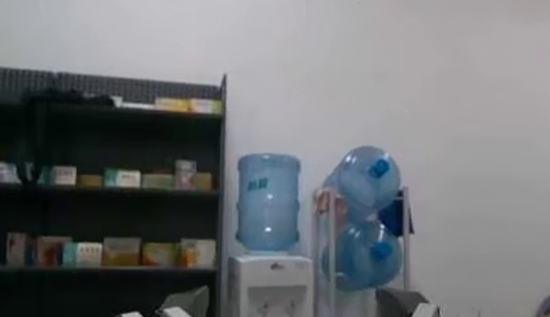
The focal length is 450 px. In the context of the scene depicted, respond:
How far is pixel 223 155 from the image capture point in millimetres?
1859

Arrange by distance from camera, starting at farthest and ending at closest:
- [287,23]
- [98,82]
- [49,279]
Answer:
[287,23] → [98,82] → [49,279]

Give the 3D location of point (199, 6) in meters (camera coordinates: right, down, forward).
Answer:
(-0.361, -0.728, 2.213)

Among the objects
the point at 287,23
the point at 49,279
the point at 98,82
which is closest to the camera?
the point at 49,279

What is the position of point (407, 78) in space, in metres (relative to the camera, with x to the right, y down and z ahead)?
(0.701, -0.418, 2.400)

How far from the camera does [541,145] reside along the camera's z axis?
2.522 metres

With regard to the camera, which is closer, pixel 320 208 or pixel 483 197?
pixel 320 208

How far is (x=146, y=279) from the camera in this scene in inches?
76.04

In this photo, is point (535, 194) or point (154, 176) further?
point (535, 194)

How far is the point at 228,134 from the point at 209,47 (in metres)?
0.431

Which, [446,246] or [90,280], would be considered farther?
[446,246]

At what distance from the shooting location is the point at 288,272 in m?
1.726

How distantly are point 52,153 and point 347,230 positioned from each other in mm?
1311

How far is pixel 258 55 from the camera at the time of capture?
2242 mm

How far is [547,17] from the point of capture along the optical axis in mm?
2649

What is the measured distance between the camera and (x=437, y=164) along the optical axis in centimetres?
236.8

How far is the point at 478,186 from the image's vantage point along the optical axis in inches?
94.59

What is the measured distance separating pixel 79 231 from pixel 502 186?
7.095 ft

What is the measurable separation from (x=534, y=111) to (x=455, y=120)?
51.7cm

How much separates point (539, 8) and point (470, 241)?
56.25 inches

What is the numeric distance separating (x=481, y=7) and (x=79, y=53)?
6.991 feet

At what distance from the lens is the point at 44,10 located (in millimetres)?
2053

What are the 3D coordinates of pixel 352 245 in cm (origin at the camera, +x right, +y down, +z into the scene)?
(32.0, 35.7, 182.3)
